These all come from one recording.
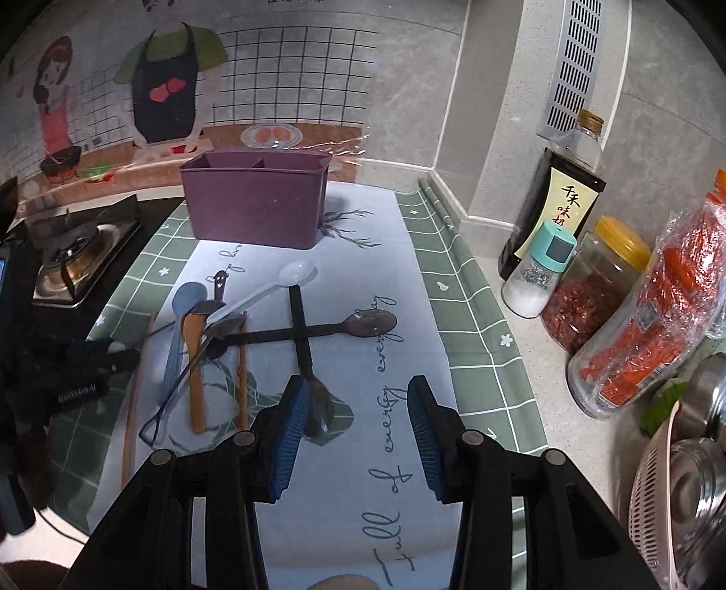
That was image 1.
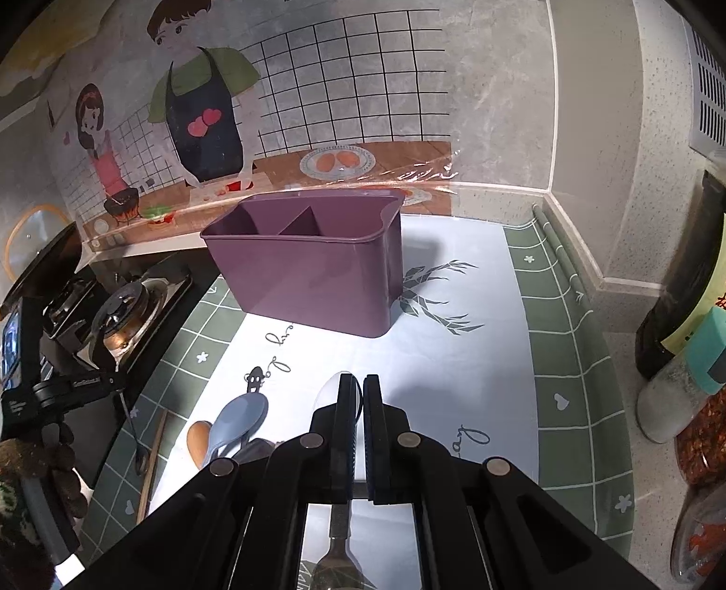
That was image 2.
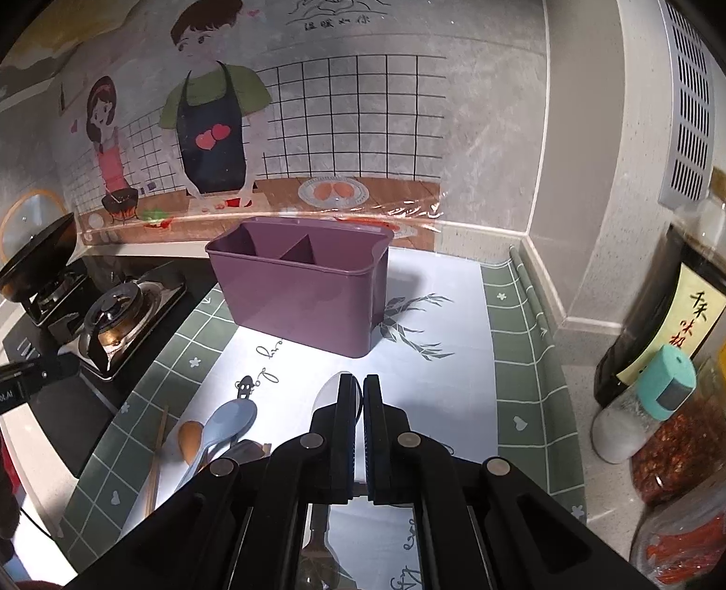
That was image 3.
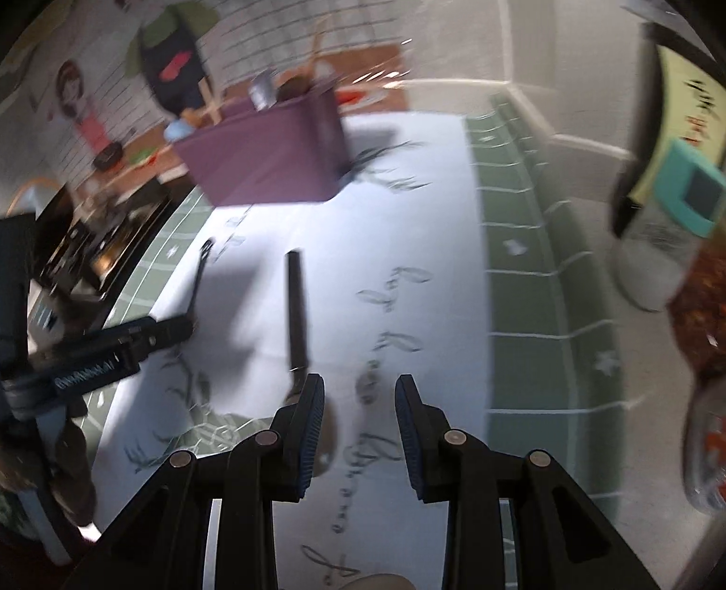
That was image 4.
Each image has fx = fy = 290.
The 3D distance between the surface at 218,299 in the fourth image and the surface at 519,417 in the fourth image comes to twenty-three centimetres.
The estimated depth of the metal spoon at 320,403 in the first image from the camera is twenty-two centimetres.
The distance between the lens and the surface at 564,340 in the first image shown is twenty-nine centimetres.
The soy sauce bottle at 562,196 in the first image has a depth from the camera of twenty-seven centimetres.
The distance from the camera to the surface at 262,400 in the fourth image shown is sixteen centimetres.
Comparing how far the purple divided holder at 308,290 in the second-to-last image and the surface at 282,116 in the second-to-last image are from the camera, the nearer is the purple divided holder at 308,290 in the second-to-last image.
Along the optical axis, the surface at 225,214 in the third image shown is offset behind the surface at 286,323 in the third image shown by twenty-one centimetres.
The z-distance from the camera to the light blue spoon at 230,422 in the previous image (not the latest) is twenty-three centimetres.
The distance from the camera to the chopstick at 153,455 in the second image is nineteen centimetres.
